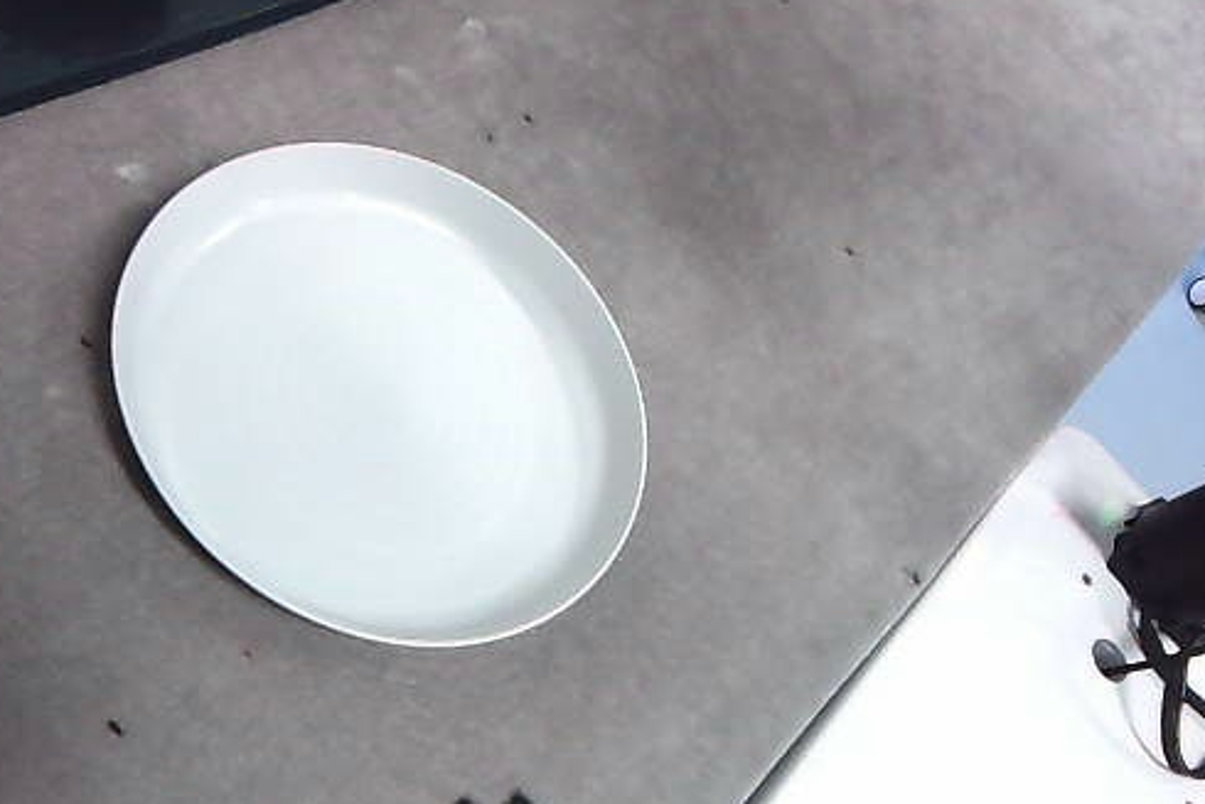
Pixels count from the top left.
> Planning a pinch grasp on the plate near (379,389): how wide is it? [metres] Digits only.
0.188
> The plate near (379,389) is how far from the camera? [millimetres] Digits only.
386
